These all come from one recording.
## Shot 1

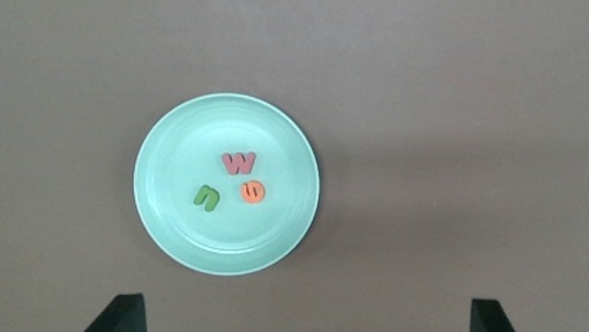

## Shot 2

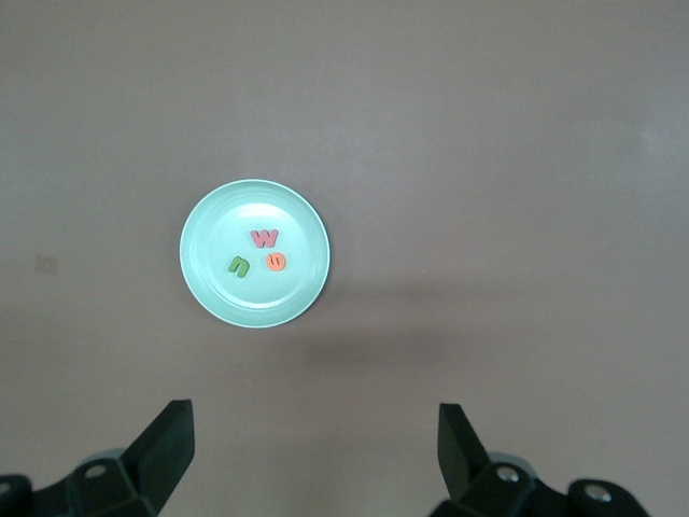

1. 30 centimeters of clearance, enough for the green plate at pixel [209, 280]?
yep
